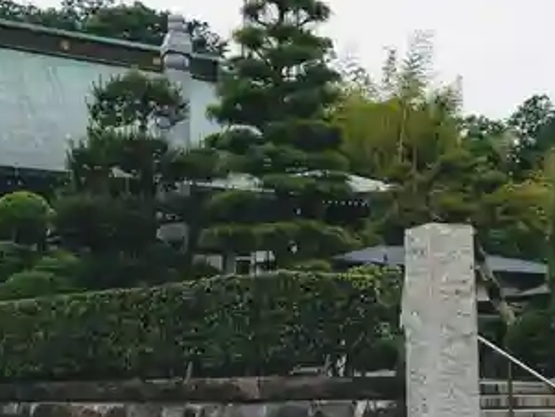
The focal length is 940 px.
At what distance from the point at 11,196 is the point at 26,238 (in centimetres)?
67

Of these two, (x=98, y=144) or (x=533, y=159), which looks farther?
(x=533, y=159)

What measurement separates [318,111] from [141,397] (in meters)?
4.09

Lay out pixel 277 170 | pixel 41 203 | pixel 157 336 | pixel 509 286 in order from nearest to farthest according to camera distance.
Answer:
pixel 157 336
pixel 277 170
pixel 41 203
pixel 509 286

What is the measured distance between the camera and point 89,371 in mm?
8912

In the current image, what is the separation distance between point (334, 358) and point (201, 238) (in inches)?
123

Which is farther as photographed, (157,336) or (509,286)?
(509,286)

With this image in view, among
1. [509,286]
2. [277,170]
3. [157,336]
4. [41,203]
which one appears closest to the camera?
[157,336]

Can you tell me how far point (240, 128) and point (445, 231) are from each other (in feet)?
15.2

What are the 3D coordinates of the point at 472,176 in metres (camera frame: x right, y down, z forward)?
(3.18, -0.53, 15.17)

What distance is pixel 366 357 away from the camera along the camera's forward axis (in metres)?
7.53

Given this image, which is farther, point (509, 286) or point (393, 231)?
point (509, 286)

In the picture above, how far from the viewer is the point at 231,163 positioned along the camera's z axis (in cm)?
1065

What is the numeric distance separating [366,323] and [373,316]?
0.28ft

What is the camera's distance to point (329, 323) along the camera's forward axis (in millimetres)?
7482

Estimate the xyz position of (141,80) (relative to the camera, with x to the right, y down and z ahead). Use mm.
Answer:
(-1514, -1440, 10936)

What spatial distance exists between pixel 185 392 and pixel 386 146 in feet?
31.1

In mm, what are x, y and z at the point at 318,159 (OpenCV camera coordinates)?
(457, -540, 10503)

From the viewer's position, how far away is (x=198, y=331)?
7.83 metres

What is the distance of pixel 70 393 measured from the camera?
29.6 feet

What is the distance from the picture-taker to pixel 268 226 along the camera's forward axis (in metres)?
10.1

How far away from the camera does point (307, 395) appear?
7.11 metres

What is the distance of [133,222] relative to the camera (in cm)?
1034
